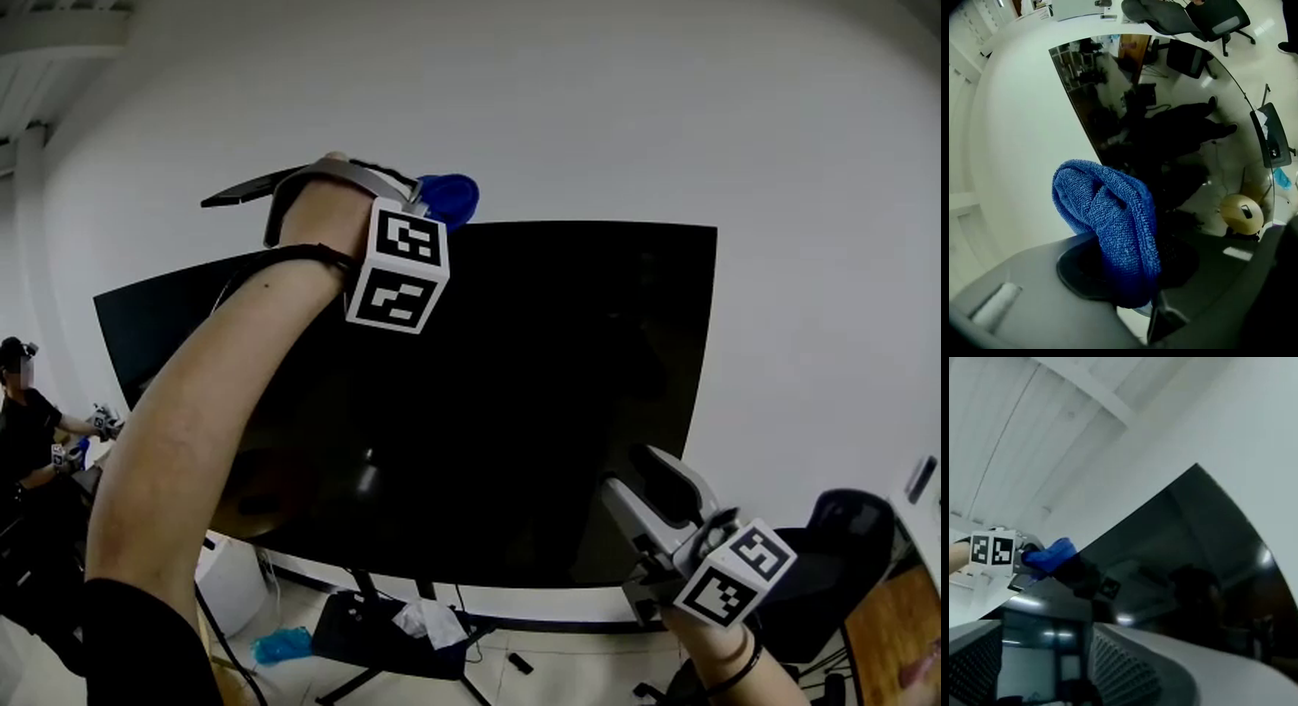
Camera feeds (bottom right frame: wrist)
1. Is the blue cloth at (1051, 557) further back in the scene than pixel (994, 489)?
No
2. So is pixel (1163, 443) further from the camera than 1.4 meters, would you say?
No
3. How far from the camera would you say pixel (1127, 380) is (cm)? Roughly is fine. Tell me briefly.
The camera sees pixel (1127, 380) at a depth of 111 centimeters.
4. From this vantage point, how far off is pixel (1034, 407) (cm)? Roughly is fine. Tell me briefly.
Pixel (1034, 407) lies at roughly 102 centimeters from the camera.
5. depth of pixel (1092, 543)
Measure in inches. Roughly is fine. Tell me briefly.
The estimated depth of pixel (1092, 543) from the camera is 15 inches.
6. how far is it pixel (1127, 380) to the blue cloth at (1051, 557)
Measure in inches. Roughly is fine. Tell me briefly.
Straight-line distance, pixel (1127, 380) to the blue cloth at (1051, 557): 53 inches.
